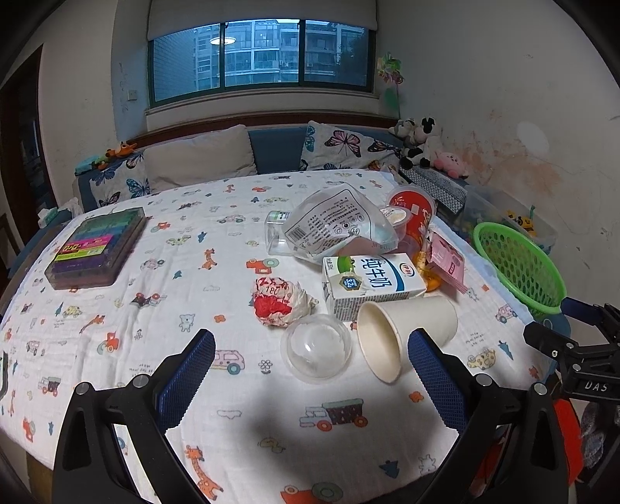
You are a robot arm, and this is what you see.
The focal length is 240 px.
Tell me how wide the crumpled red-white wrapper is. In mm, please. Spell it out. sixty millimetres
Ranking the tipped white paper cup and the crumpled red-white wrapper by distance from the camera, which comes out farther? the crumpled red-white wrapper
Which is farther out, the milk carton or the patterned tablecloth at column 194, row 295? the patterned tablecloth
